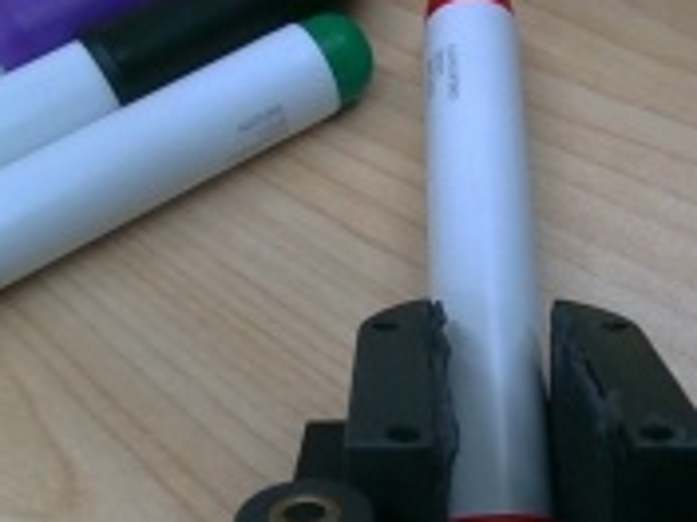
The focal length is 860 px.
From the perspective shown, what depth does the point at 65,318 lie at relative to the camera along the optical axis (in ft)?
0.427

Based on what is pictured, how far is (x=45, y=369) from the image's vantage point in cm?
12.6

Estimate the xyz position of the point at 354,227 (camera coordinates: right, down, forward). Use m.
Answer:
(0.001, -0.005, 0.135)

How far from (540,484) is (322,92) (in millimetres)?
74

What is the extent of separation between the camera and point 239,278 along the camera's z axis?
132 mm

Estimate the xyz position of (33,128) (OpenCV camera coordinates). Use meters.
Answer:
(-0.046, -0.019, 0.134)

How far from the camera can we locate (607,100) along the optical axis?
145 mm

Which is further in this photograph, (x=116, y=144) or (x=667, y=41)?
(x=667, y=41)

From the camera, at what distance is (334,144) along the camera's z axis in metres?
0.144

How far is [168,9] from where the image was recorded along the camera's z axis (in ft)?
0.461

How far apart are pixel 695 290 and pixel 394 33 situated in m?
0.070

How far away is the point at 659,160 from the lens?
137mm

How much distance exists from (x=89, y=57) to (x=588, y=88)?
81mm

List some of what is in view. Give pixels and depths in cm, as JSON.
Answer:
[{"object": "red-capped white plastic marker", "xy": [489, 211], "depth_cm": 10.7}]

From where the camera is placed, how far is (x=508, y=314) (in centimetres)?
9.8

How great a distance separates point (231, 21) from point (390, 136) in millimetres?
31

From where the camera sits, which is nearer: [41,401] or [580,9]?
[41,401]

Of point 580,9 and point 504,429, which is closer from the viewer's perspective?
point 504,429
